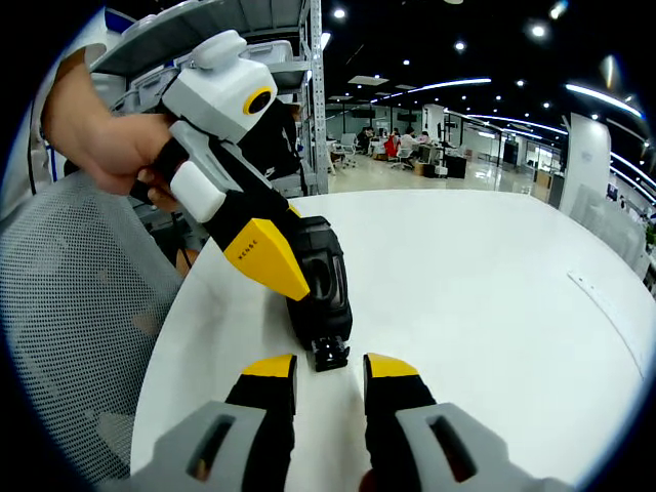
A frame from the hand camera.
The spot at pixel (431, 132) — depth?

Roughly 494.4 cm.

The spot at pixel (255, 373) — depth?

Roughly 8.0 cm.

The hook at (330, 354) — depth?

Roughly 13.6 cm.

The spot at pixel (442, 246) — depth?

Roughly 28.4 cm.

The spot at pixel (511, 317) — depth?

Roughly 16.0 cm.

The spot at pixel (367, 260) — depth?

Roughly 26.2 cm.

